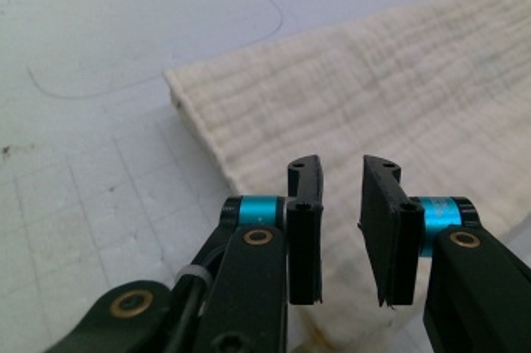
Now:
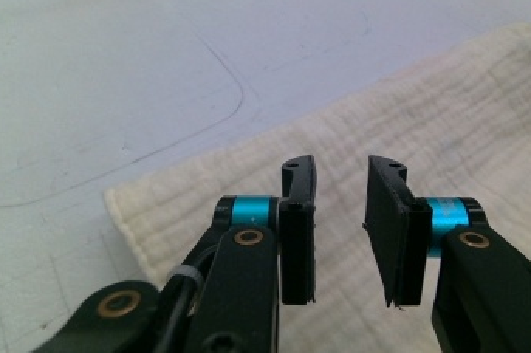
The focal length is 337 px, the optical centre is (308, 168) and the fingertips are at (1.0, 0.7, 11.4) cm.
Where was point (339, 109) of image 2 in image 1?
[380, 16]
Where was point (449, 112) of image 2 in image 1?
[488, 28]
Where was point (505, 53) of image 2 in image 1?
out of view
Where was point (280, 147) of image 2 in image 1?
[325, 43]
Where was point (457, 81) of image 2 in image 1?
out of view
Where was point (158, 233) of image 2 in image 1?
[215, 102]
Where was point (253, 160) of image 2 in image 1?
[299, 51]
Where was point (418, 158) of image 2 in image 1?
[456, 66]
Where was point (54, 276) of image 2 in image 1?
[117, 152]
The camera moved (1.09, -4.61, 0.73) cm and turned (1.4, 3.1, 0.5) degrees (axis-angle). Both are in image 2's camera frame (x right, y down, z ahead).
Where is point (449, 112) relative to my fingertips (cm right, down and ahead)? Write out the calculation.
Match in image 1: (488, 28)
Lens distortion: small
With the camera's turn undone = (488, 28) rotated by (-1.4, -3.1, -0.5) degrees = (462, 40)
Disparity in y = 40 - 112 = -72 px
Pixels from centre = 40 - 168 = -128 px
Depth = (focal length * move down - pixels from centre * move ahead) / disparity = (337 * (-4.61) - (-128) * 0.73) / (-72) = (-1553.57 - (-93.44)) / (-72) = -1460.13 / (-72) = 20.3 cm
Right of the camera = (x - centre x) * depth / focal length = (449 - 308) * 20.3 / 337 = 8.5 cm
Down from the camera = (y - centre y) * depth / focal length = (112 - 168) * 20.3 / 337 = -3.4 cm
Offset = (right, down, depth) - fingertips = (8.5, -3.4, 20.3) - (1.0, 0.7, 11.4) = (7.5, -4.1, 8.9) cm
Is that point where the fingertips would close? no
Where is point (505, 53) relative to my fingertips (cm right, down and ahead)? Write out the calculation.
Match in image 1: out of view, so can't triangulate
Depth by eye: about 22.6 cm
Right of the camera: about 13.4 cm
Down from the camera: about -7.8 cm
Offset = (right, down, depth) - fingertips = (13.4, -7.8, 22.6) - (1.0, 0.7, 11.4) = (12.4, -8.5, 11.2) cm
Is that point where the fingertips would close? no
